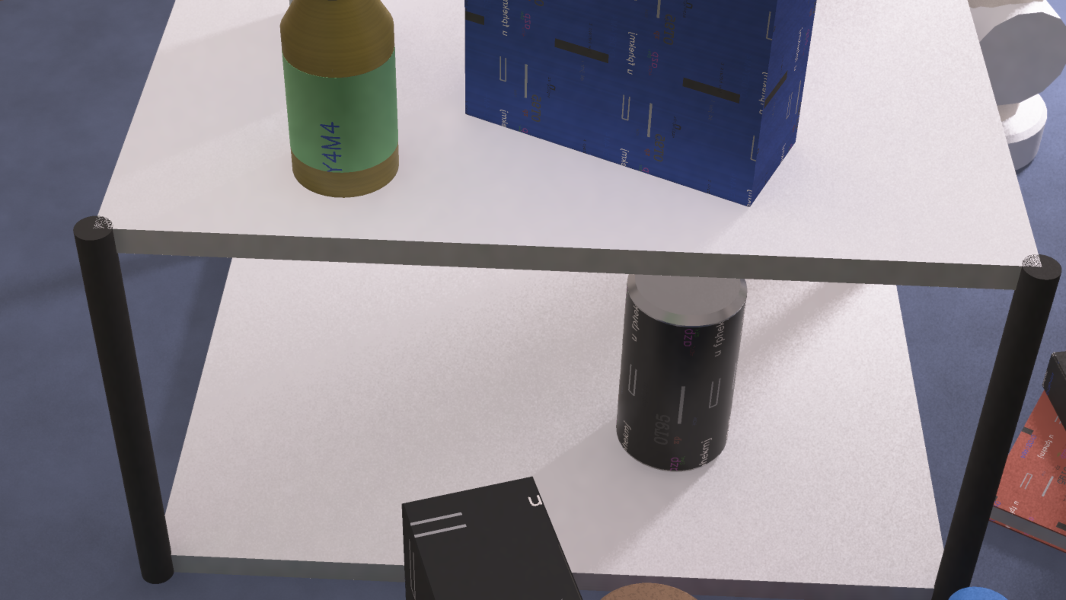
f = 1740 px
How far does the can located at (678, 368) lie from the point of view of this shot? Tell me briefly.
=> It's 95.0 cm away.
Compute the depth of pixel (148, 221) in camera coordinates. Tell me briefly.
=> Close to 80.7 cm.
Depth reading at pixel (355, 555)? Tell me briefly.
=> Close to 95.8 cm.
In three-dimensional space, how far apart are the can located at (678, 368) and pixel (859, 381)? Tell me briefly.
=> The distance is about 17.1 cm.
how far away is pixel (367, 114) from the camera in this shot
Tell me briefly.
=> Roughly 79.6 cm from the viewpoint.
